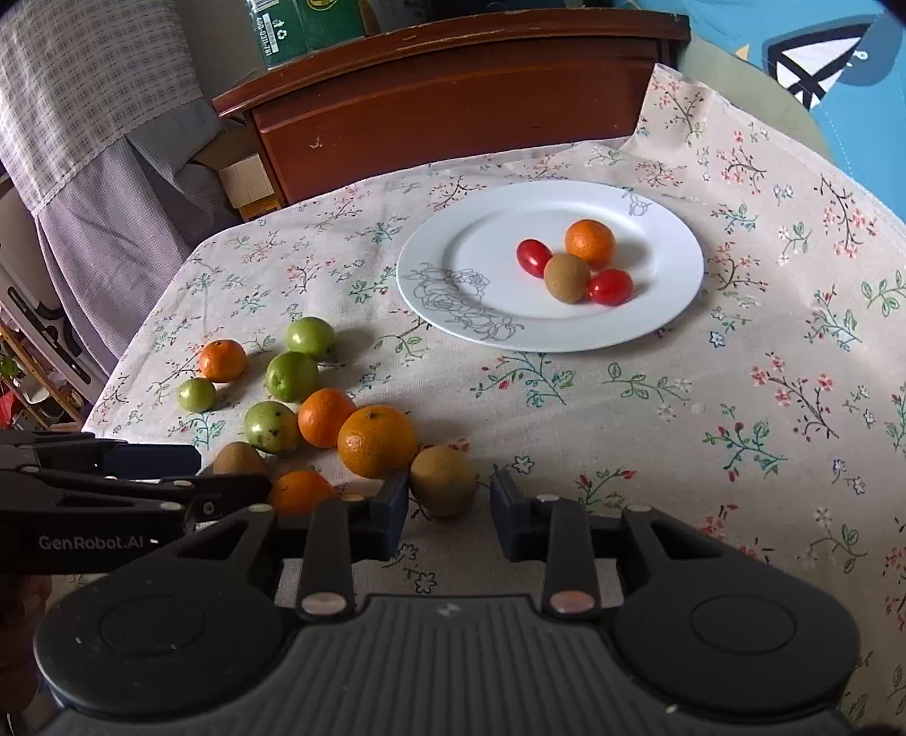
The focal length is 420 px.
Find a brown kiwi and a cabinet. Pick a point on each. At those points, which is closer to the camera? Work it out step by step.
Brown kiwi: pixel (443, 480), depth ≈ 15.6 cm
Cabinet: pixel (453, 102), depth ≈ 35.5 cm
Depths: 15.6 < 35.5
Closer: brown kiwi
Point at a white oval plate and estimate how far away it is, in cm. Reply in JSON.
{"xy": [465, 316], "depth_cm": 23.4}
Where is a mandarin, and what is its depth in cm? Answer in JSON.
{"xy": [590, 243], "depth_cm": 23.5}
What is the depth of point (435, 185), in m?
0.375
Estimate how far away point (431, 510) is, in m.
0.160
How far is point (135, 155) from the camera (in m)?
0.420
